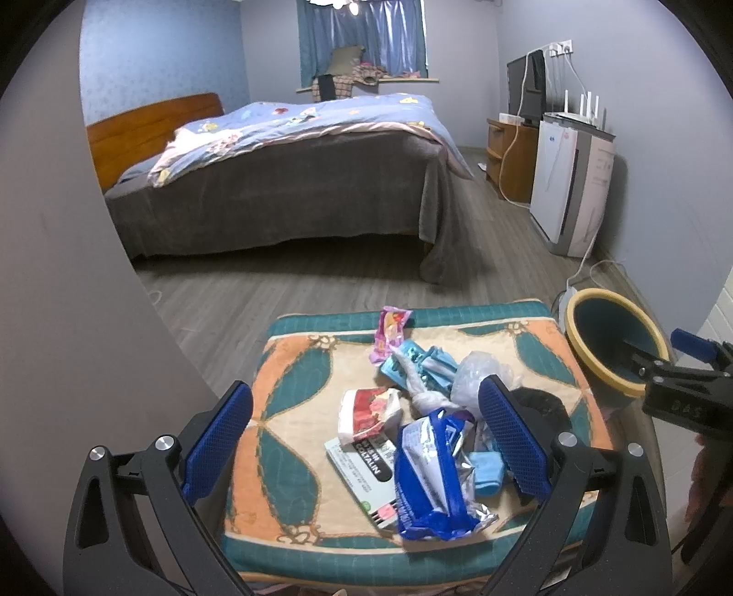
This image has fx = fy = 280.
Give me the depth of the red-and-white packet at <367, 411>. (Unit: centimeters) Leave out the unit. 32.5
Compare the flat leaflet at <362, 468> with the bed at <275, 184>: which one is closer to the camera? flat leaflet
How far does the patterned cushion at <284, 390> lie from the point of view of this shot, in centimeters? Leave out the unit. 38.3
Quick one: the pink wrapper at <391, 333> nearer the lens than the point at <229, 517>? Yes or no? no
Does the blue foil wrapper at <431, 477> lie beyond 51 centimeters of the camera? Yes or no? no
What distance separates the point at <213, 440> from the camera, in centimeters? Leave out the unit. 7.6
